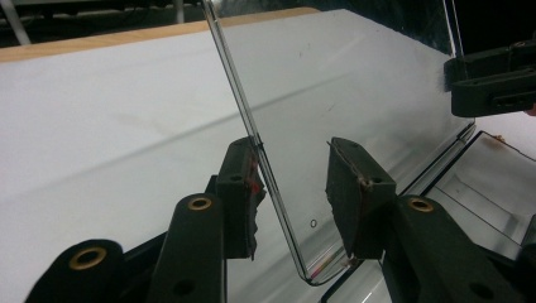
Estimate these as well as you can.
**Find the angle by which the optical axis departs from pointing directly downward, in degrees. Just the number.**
46

